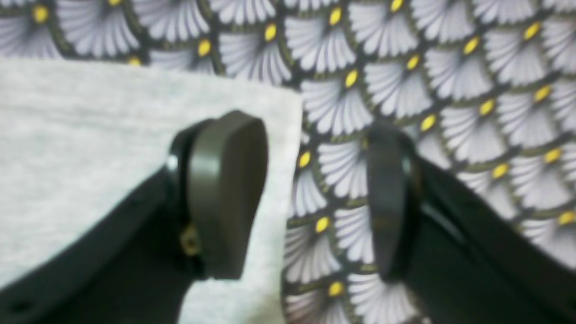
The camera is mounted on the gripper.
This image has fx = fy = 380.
### Between the spot at (344, 65) and the spot at (531, 53), what's the distance (inches)?
roughly 3.3 in

### Where along the depth axis is the spot at (97, 71), counting from the camera (inches)?
roughly 6.0 in

### Need depth of the spot at (31, 37) from the camera. (Unit: inches)
roughly 6.0 in

### What depth does the camera see the spot at (8, 102) at (inches)?
roughly 5.9 in

### What's the camera's distance to the spot at (179, 78) (inches)?
roughly 6.1 in

### Depth reading at the spot at (344, 65) (inches)?
roughly 6.2 in

